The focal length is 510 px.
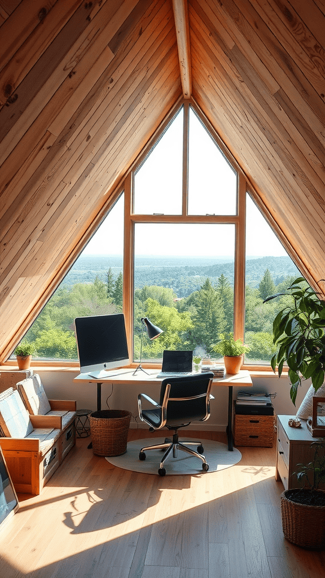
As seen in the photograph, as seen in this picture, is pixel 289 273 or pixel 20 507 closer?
pixel 20 507

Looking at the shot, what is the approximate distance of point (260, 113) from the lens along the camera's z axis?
328 cm

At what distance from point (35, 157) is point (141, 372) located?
116 inches

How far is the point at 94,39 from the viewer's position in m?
2.64

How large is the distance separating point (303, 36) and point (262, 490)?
327 cm

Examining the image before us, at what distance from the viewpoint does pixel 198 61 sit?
422 cm

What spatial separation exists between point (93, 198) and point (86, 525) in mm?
2783

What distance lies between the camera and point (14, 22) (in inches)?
83.0

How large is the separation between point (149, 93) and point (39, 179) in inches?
61.9

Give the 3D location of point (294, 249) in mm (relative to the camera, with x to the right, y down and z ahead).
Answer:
(1401, -421, 5352)

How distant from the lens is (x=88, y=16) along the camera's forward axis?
2475 mm

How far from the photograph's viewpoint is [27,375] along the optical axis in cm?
531

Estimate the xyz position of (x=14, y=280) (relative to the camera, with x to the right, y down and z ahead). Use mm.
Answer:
(-1231, -68, 4199)

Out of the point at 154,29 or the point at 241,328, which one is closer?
the point at 154,29

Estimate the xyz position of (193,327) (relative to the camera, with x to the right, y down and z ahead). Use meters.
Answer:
(0.34, 0.43, 5.66)

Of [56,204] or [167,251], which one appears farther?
[167,251]

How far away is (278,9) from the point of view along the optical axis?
227cm

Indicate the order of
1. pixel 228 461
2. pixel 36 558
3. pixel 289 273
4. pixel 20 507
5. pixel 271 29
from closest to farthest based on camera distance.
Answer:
pixel 271 29, pixel 36 558, pixel 20 507, pixel 228 461, pixel 289 273

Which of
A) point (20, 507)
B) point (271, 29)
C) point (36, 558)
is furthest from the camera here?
point (20, 507)

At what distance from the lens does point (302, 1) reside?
6.85 feet

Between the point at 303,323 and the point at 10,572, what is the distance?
2.38 metres

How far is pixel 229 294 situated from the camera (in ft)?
18.6

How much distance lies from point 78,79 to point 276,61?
41.5 inches
